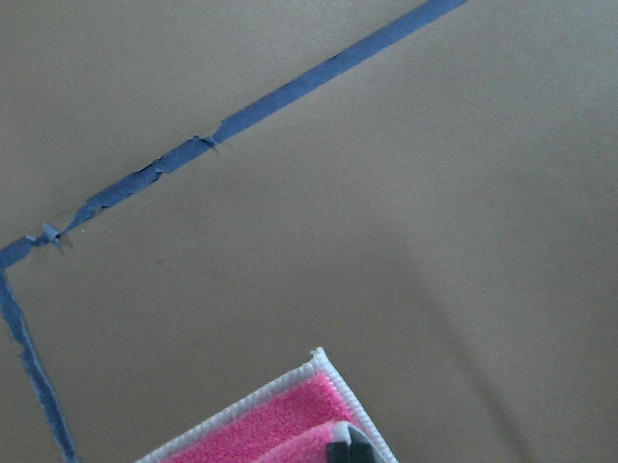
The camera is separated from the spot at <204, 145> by twenty-three centimetres.
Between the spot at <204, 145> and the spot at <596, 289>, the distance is twenty centimetres.
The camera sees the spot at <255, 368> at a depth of twenty-one centimetres.
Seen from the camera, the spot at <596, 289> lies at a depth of twenty centimetres.
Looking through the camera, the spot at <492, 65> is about twenty-one centimetres away.
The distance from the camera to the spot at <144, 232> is twenty-two centimetres.
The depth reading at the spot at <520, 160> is twenty-one centimetres.
